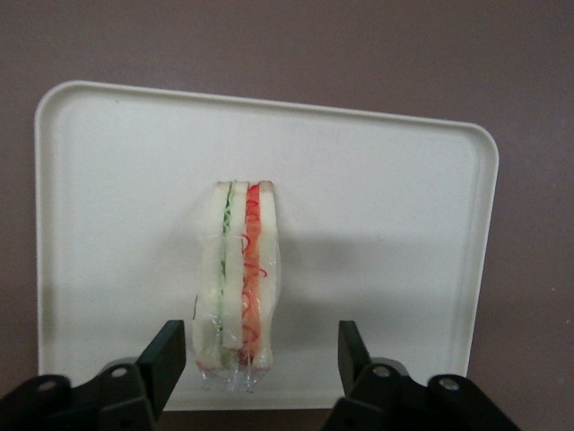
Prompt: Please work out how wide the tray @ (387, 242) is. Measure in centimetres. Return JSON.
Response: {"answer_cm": 27.3}

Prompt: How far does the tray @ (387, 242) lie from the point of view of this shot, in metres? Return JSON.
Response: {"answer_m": 0.315}

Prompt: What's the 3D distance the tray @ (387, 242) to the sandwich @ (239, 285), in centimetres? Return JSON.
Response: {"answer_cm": 15.8}

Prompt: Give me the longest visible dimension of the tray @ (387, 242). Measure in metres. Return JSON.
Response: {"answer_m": 0.383}

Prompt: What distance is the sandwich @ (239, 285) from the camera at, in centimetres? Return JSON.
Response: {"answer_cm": 21.2}

